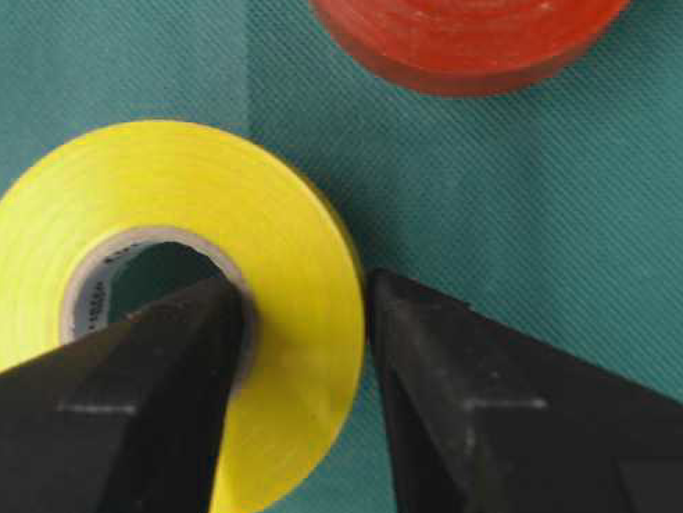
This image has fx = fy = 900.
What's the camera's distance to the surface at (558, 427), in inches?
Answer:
Depth: 3.3 inches.
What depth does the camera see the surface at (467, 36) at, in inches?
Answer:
Estimated at 6.9 inches.
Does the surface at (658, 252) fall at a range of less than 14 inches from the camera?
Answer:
Yes.
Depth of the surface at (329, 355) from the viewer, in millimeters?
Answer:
155 millimeters from the camera.
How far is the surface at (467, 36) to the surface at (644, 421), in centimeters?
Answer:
My estimate is 10.6 centimeters.
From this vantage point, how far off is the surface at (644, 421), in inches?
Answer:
3.4 inches or so.
